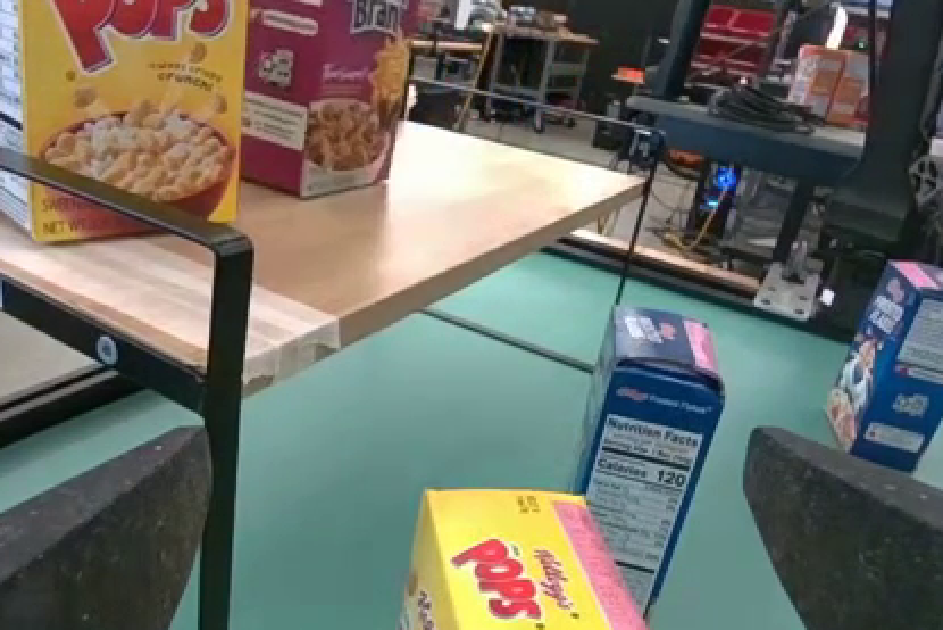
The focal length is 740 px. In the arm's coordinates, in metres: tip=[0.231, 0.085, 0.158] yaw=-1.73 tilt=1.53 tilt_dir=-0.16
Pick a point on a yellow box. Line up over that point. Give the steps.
Yellow box: pixel (535, 606)
Going straight down, the gripper lands: below the picture
Error right in the picture ≈ 0.023 m
Error up in the picture ≈ 0.024 m
Picture right, in the arm's axes = (cos(yaw), sin(yaw)) = (cos(-1.73), sin(-1.73)) = (-0.159, -0.987)
Picture up, in the arm's axes = (-sin(yaw), cos(yaw)) = (0.987, -0.159)
Move = error right × picture right + error up × picture up = 0.023 × (-0.159, -0.987) + 0.024 × (0.987, -0.159) = (0.020, -0.027) m
New position = tip + move = (0.231, 0.085) + (0.020, -0.027) = (0.251, 0.058) m
Distance to move = √(0.020² + (-0.027)²) = 0.034 m
Lined up before moving (within 0.02 m)? 0.034 ≥ 0.02, so no
